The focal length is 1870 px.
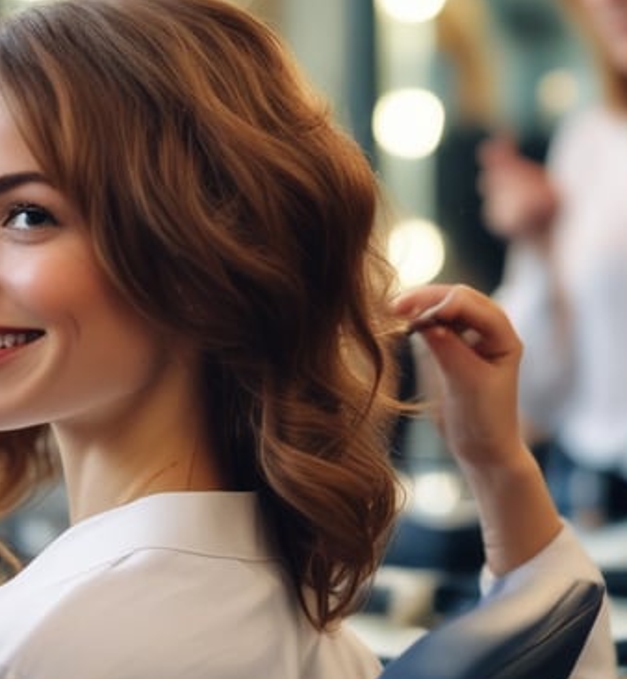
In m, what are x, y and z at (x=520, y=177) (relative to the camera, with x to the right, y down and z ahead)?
(0.29, -0.23, 2.66)

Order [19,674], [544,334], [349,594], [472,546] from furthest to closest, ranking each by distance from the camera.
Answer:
1. [544,334]
2. [472,546]
3. [349,594]
4. [19,674]

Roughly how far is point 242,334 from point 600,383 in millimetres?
1661

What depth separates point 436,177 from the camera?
288 cm

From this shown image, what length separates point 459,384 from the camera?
1080 mm

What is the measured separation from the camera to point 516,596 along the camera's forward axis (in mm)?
914

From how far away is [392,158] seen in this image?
113 inches

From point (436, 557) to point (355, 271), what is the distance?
1.07 m

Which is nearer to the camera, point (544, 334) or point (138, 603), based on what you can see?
point (138, 603)

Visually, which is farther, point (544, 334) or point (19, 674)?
point (544, 334)

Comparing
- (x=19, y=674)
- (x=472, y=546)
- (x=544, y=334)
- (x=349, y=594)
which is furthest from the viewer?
(x=544, y=334)

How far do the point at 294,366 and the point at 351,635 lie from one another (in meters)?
0.20

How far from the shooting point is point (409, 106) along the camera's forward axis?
2860 mm

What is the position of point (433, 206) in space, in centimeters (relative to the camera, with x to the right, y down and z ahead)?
(18, -20, 288)

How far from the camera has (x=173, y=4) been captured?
38.3 inches

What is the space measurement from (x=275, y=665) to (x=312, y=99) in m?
0.30

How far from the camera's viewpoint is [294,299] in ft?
3.11

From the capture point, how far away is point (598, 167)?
2.65 metres

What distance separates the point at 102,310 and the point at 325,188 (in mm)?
130

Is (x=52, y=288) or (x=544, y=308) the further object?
(x=544, y=308)

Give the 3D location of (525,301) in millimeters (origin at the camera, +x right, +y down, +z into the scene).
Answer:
(295, -53, 2595)

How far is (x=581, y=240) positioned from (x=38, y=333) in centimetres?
175

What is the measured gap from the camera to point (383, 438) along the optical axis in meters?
1.04
